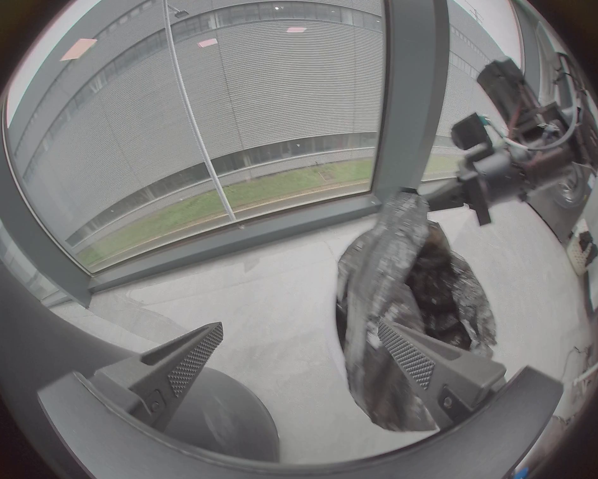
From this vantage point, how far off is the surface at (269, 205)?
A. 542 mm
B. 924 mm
A. 542 mm

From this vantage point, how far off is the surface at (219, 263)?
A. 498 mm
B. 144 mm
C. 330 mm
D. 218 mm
A. 498 mm

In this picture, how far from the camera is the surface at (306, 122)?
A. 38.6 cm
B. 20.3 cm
A. 38.6 cm

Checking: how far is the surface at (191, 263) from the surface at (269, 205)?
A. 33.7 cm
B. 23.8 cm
A. 33.7 cm

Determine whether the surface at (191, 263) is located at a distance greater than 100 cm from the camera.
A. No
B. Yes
A. No

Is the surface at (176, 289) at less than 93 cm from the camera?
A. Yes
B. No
A. Yes

